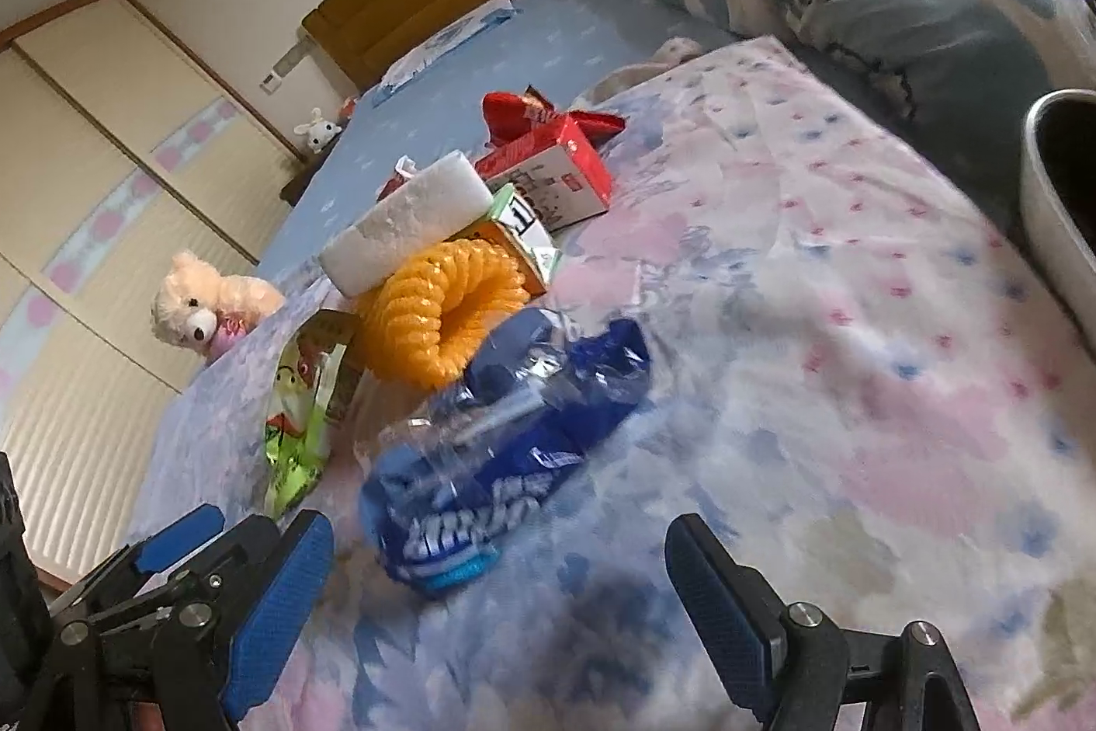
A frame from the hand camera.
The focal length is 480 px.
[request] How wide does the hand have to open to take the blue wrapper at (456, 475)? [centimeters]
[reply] 4.5 cm
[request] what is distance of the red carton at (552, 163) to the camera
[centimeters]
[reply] 21.4 cm
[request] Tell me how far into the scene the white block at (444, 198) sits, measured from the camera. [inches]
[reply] 7.3 in
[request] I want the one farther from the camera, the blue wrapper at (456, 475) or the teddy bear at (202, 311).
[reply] The teddy bear
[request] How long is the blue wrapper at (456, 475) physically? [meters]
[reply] 0.089 m
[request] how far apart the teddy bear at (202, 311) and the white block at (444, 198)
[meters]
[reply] 0.503 m
